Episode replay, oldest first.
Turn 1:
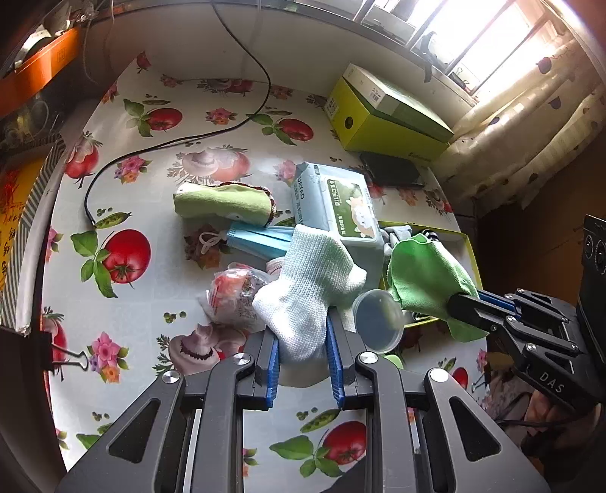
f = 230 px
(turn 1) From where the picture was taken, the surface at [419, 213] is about 425 millimetres away.
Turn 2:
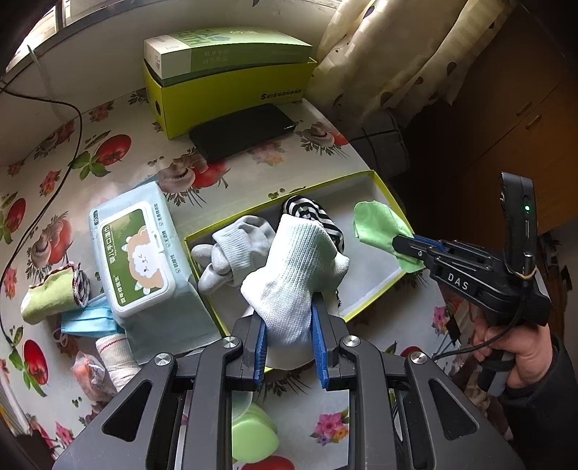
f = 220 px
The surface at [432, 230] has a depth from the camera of 912 millimetres.
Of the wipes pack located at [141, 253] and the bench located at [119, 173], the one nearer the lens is the wipes pack.
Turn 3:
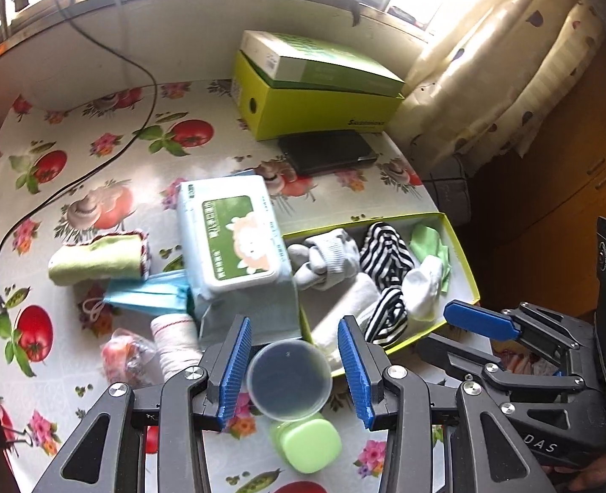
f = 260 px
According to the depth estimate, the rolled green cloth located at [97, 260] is 184 millimetres from the camera.
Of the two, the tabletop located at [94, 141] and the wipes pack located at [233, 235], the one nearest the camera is the wipes pack.
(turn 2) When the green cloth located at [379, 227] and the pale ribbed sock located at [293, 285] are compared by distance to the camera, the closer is the pale ribbed sock.
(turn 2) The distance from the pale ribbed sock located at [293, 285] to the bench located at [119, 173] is 303 millimetres.
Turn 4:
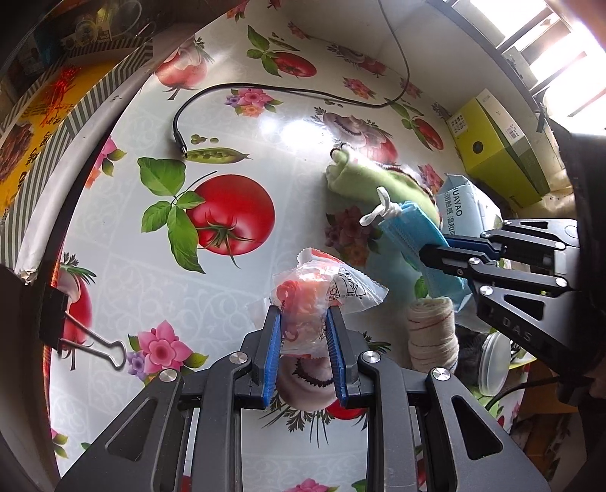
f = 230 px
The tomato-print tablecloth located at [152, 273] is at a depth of 140 millimetres.
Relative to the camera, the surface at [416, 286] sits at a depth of 211 millimetres.
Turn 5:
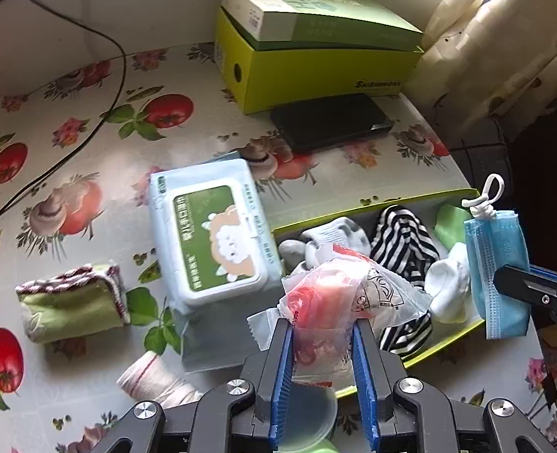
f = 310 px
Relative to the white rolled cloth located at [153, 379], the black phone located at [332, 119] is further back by 193 millimetres.
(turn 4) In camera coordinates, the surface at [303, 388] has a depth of 153 millimetres.
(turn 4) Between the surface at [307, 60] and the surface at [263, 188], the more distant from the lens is the surface at [307, 60].
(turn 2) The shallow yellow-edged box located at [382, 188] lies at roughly 310 millimetres from the camera.
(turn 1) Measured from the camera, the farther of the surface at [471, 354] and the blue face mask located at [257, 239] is the surface at [471, 354].
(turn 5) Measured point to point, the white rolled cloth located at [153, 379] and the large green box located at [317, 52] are 367 millimetres apart.
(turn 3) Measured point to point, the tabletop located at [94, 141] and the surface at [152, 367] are 350 millimetres apart.
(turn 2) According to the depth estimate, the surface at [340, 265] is 122 millimetres from the camera.
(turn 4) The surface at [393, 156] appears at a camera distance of 252 millimetres.
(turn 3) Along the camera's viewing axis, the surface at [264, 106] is 315 millimetres out.
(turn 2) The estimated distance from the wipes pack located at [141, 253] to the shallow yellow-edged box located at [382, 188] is 322 millimetres.
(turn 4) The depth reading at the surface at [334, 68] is 280 millimetres.
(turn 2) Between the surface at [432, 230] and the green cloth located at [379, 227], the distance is 912 millimetres.
